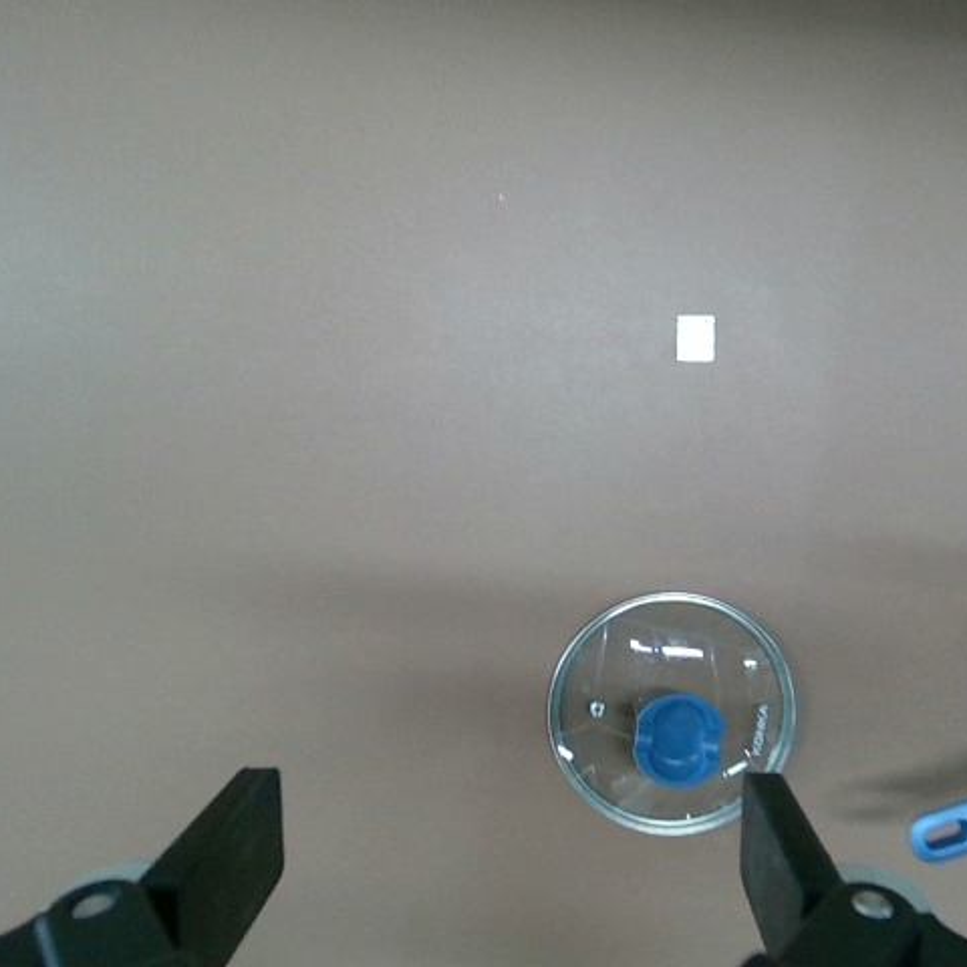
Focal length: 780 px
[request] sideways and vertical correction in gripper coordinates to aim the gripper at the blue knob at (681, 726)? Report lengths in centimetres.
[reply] right: 8.4 centimetres, down: 11.5 centimetres
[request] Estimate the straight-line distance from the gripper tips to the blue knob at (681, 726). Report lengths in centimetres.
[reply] 35.2 centimetres
